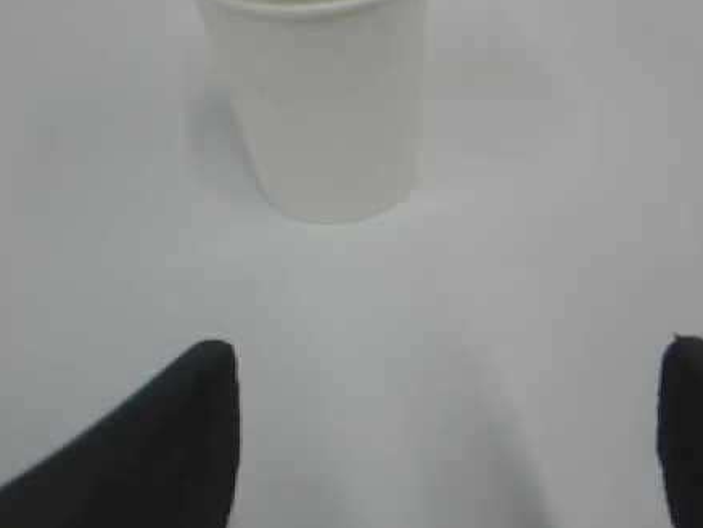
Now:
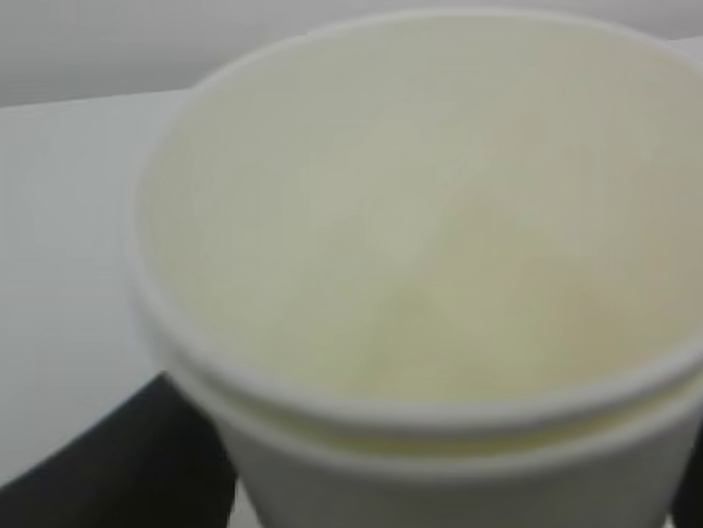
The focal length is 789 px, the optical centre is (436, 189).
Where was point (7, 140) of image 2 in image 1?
out of view
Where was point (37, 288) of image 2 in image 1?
[68, 61]
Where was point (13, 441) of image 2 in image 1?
[79, 129]
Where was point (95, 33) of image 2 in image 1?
out of view
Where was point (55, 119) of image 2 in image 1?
out of view
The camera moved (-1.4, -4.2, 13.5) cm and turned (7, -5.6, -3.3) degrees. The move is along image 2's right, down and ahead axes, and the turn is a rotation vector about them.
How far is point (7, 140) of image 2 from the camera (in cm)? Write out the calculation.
Same point in image 1: out of view, so can't triangulate
Depth by eye: about 25.2 cm
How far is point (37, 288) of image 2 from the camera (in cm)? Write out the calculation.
Same point in image 1: (68, 61)
Lens distortion: small
Without the rotation = (68, 61) rotated by (-7, 5.6, 3.3) degrees = (167, 144)
Disparity in y = 144 - 288 = -144 px
Pixels from centre = 144 - 189 = -45 px
Depth = (focal length * move down - pixels from centre * move ahead) / disparity = (789 * (-4.2) - (-45) * 13.5) / (-144) = (-3313.8 - (-607.5)) / (-144) = -2706.3 / (-144) = 18.8 cm
